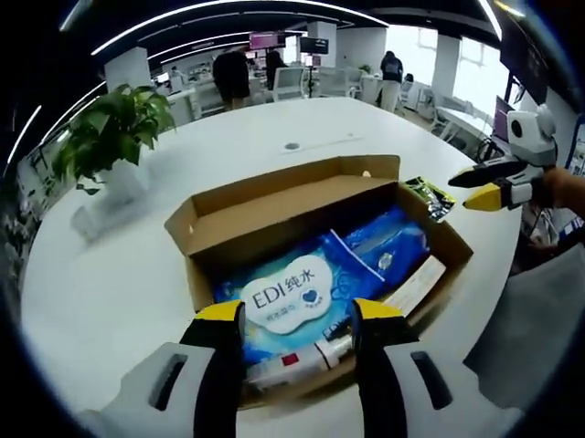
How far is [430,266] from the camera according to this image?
0.599 ft

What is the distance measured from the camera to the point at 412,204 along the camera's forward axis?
237mm

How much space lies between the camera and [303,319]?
182 millimetres

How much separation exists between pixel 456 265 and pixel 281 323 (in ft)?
0.73

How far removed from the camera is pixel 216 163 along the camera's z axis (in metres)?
0.46

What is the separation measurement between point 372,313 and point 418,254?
0.554 ft

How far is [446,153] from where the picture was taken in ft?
1.79

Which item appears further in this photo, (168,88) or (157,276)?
(168,88)

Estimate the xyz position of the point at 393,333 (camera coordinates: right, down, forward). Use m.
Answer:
(0.044, 0.055, 0.072)

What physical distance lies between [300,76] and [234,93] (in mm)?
938

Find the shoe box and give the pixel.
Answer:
(274,205)

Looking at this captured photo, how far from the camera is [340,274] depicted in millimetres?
210

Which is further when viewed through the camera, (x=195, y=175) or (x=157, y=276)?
(x=195, y=175)

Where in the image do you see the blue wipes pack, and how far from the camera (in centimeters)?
(316,288), 20.1 centimeters

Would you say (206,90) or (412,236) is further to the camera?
(206,90)

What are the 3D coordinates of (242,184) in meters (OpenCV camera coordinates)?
(-0.096, -0.055, 0.316)

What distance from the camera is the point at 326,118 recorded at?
2.302 feet

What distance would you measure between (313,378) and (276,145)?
20.81 inches

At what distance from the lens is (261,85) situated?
2443 mm
